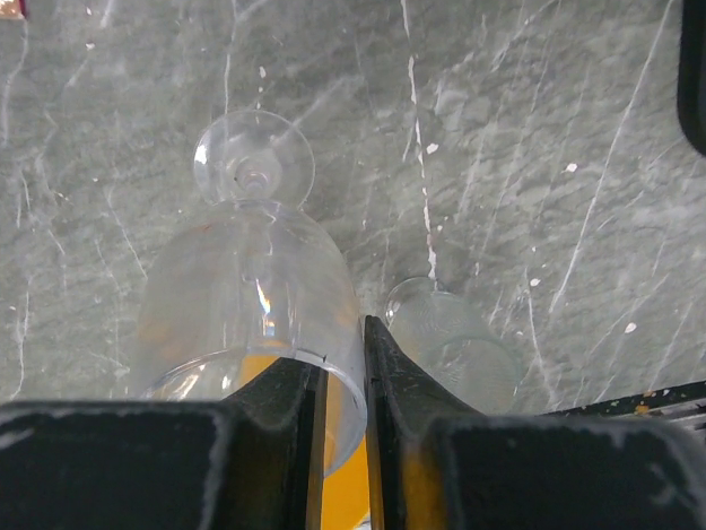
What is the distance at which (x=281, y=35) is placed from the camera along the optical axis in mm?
288

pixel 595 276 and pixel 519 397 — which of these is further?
pixel 519 397

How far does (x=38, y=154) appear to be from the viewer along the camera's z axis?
0.294 meters

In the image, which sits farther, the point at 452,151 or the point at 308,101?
the point at 452,151

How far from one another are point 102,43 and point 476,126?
25.5 centimetres

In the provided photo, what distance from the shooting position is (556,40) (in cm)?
30.7

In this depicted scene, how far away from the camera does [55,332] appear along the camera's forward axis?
0.333 m

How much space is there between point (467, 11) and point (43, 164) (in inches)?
11.98

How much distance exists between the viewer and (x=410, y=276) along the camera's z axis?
350 mm

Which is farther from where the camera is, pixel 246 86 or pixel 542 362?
pixel 542 362

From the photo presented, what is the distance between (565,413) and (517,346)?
0.316 ft

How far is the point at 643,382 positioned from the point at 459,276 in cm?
21.8

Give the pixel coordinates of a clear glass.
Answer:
[253,276]

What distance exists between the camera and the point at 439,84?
1.011ft

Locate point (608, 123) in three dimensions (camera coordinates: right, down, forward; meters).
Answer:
(0.192, -0.106, 0.329)

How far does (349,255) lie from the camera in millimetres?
340

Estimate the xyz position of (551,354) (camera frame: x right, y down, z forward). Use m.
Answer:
(0.175, 0.078, 0.387)

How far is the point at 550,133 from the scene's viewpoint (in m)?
0.327
